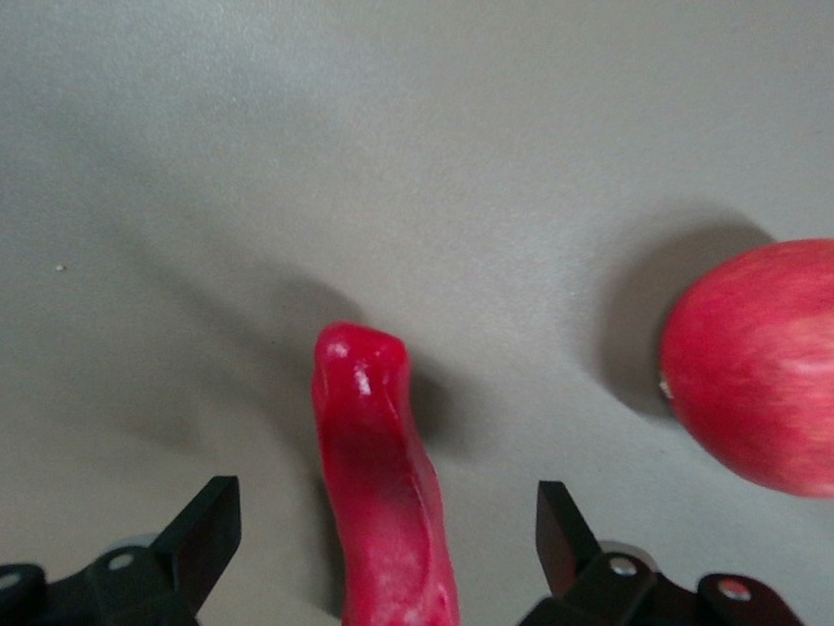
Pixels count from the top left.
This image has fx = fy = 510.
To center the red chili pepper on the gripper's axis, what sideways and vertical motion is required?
0.000 m to the left, 0.017 m up
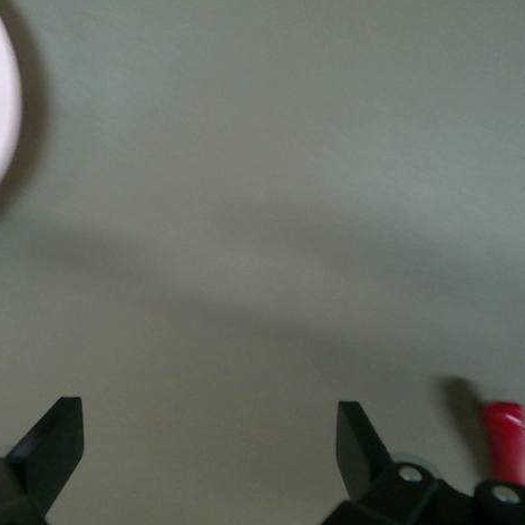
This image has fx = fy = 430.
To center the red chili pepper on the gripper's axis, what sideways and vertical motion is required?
0.227 m to the right, 0.103 m down
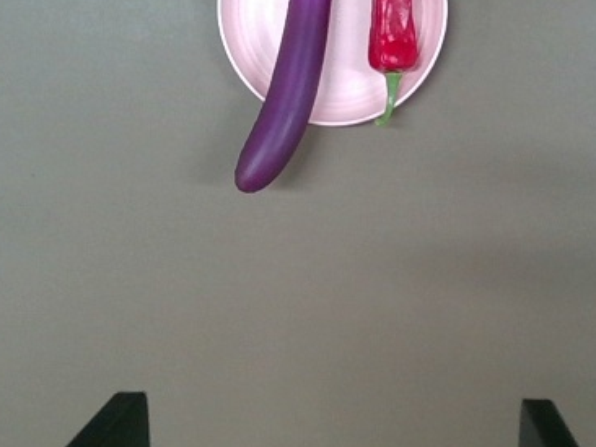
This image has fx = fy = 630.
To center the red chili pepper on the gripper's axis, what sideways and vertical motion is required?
0.025 m to the right, 0.169 m up
